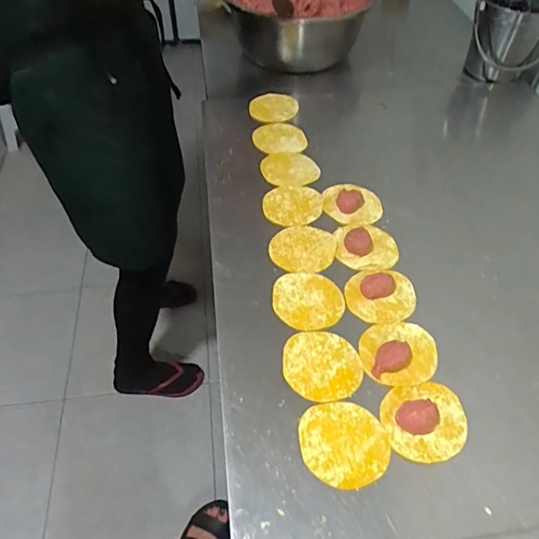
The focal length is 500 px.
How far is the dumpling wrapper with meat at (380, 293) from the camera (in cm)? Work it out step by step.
Opposite edges: (344, 296), (416, 296)
Real size ≈ 8.6 cm
Size in pixels = 416 - 344 = 72 px
Distance from the camera = focal length × real size / size in pixels = 500 × 8.6 / 72 = 59.7 cm
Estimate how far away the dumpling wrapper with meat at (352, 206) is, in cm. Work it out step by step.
Opposite edges: (323, 205), (382, 206)
Real size ≈ 8.4 cm
Size in pixels = √((382 - 323)² + (206 - 205)²) = 59 px
Distance from the camera = focal length × real size / size in pixels = 500 × 8.4 / 59 = 71.2 cm
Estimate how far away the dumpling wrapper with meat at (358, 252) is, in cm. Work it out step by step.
Opposite edges: (335, 250), (398, 250)
Real size ≈ 8.2 cm
Size in pixels = 398 - 335 = 63 px
Distance from the camera = focal length × real size / size in pixels = 500 × 8.2 / 63 = 65.1 cm
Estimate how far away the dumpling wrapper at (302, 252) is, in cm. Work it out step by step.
Opposite edges: (267, 249), (335, 249)
Real size ≈ 8.8 cm
Size in pixels = 335 - 267 = 68 px
Distance from the camera = focal length × real size / size in pixels = 500 × 8.8 / 68 = 64.7 cm
